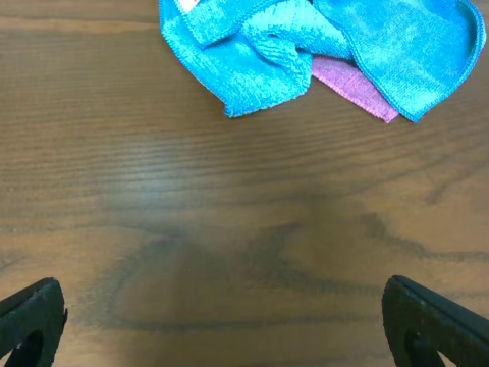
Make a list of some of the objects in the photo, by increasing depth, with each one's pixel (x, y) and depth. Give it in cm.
- blue cloth: [253, 56]; 25.7 cm
- blue cloth: [417, 53]; 26.9 cm
- purple cloth: [345, 79]; 26.9 cm

